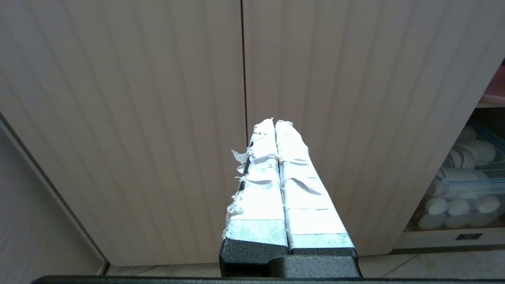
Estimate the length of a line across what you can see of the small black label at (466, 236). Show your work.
Physical size ≈ 6.6 cm
Endpoints: (457, 237), (480, 236)
Apparent size = √((480 − 457)² + (237 − 236)²) = 23 px
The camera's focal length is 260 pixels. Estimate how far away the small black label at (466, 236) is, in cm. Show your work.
Distance from the camera = focal length × physical size / apparent size = 260 × 6.6 / 23 = 74.6 cm
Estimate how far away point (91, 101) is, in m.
0.425
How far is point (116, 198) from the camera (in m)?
0.577
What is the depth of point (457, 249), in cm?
81.9
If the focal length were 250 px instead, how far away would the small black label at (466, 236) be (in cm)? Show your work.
Distance from the camera = focal length × physical size / apparent size = 250 × 6.6 / 23 = 71.7 cm
